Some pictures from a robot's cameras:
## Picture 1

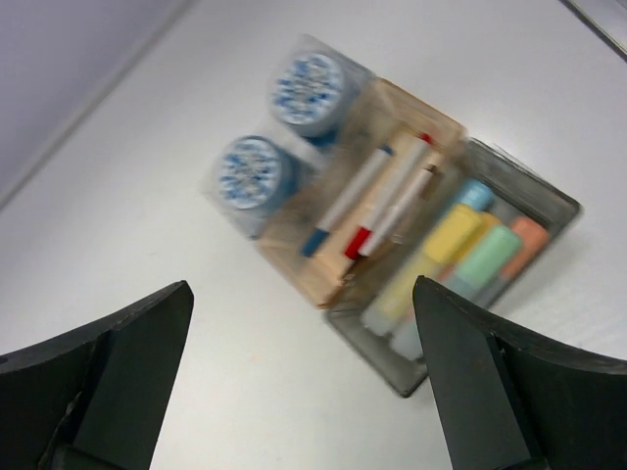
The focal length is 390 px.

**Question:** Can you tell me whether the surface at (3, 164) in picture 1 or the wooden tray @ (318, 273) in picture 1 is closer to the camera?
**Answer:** the wooden tray @ (318, 273) in picture 1

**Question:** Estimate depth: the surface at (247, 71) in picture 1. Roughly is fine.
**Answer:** 17 inches

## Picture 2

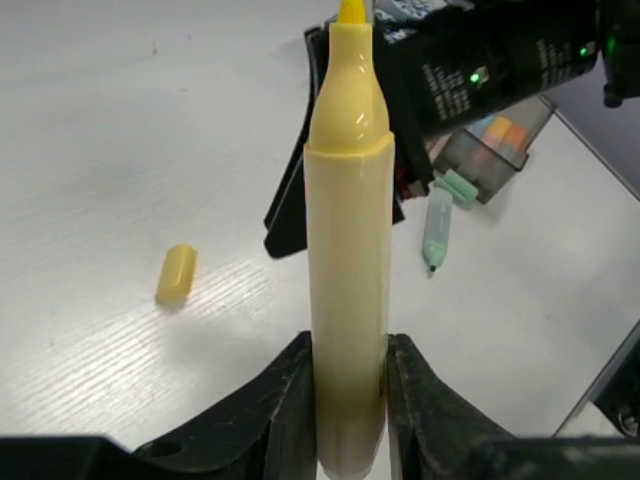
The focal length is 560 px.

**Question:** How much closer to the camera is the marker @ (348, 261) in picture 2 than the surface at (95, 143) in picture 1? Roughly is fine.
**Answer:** 17 inches

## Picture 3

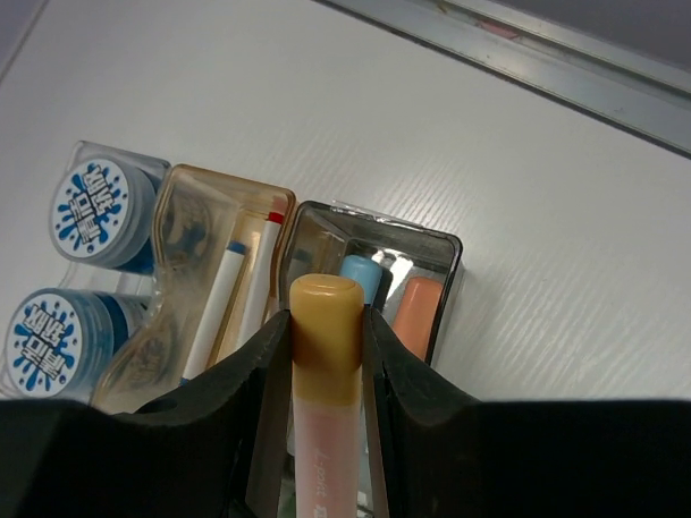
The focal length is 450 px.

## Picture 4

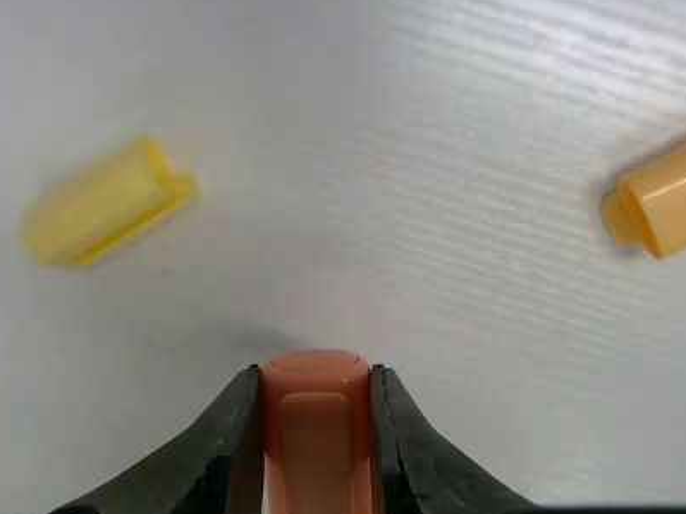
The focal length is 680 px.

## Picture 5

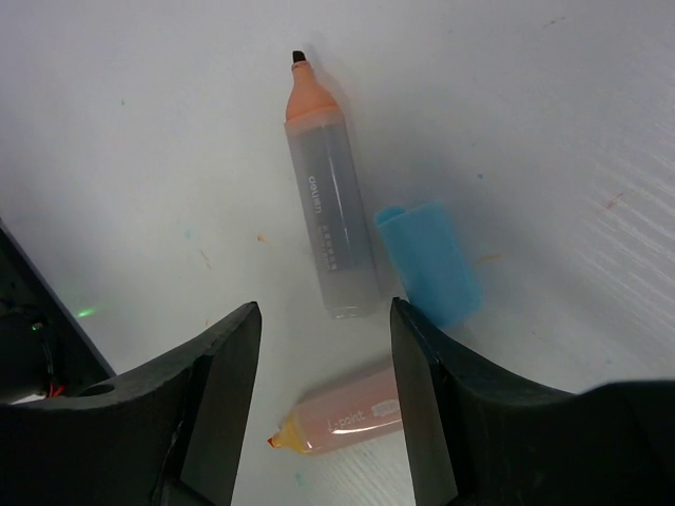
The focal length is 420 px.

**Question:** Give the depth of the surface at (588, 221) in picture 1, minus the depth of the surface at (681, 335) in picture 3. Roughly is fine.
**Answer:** 2 inches

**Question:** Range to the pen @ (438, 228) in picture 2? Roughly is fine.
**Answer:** 21 inches

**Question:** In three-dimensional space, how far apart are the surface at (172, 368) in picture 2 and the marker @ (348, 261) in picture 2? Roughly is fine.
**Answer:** 12 inches

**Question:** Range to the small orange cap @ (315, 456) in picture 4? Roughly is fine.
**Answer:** 5 inches

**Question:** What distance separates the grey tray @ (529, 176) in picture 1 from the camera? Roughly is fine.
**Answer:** 9 inches

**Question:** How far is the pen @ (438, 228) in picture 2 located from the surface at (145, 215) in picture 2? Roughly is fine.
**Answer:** 10 inches

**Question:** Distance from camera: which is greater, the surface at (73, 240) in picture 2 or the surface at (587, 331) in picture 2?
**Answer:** the surface at (587, 331) in picture 2

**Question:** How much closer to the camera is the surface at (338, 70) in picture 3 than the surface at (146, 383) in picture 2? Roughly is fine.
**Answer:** 3 inches

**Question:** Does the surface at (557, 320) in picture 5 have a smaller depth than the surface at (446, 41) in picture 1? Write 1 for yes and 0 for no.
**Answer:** 1

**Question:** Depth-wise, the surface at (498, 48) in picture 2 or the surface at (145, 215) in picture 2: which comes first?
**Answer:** the surface at (498, 48) in picture 2

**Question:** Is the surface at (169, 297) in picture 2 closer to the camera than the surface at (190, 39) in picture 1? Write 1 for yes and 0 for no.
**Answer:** 1

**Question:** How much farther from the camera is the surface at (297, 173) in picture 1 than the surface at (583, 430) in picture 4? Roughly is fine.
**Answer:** 5 inches

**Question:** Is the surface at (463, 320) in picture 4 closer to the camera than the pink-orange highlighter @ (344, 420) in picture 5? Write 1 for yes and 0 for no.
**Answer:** 0

